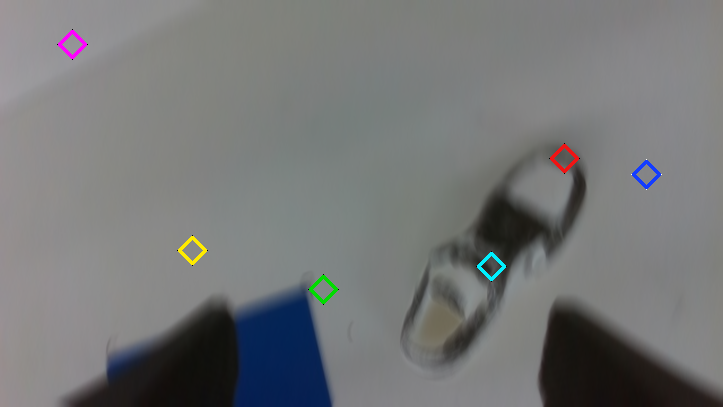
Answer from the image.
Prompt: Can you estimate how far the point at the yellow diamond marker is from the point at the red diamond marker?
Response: Somewhere around 31.2 centimetres.

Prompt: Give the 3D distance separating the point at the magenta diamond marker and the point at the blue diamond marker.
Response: It comes to 50.0 centimetres.

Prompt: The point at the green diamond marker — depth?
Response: Close to 40.1 centimetres.

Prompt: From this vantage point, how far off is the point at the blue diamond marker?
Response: Maybe 33.0 centimetres.

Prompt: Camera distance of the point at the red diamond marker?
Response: Close to 33.6 centimetres.

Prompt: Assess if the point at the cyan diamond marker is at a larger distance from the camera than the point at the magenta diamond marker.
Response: Nope

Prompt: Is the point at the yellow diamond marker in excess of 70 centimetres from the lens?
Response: Nope

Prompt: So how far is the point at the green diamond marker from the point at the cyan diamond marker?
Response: About 15.4 centimetres apart.

